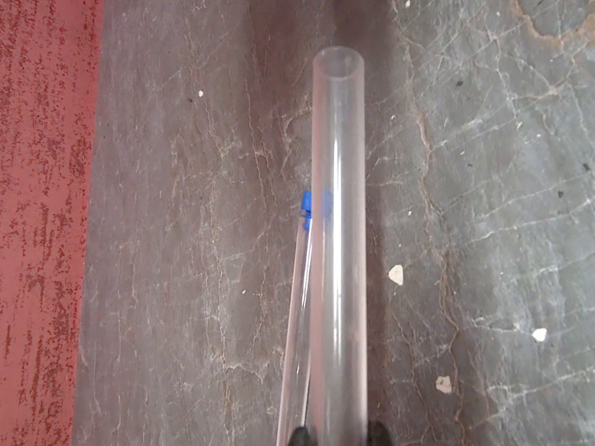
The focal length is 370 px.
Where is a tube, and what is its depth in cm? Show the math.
Position in the image: (337, 233)
Endpoints: (310, 306), (366, 306)
Size in pixels = 366 - 310 = 56 px
Physical size ≈ 1.4 cm
Distance = focal length × physical size / size in pixels = 370 × 1.4 / 56 = 9.2 cm
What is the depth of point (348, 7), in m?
0.21
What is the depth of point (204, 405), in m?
0.27
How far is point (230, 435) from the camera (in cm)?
25.0
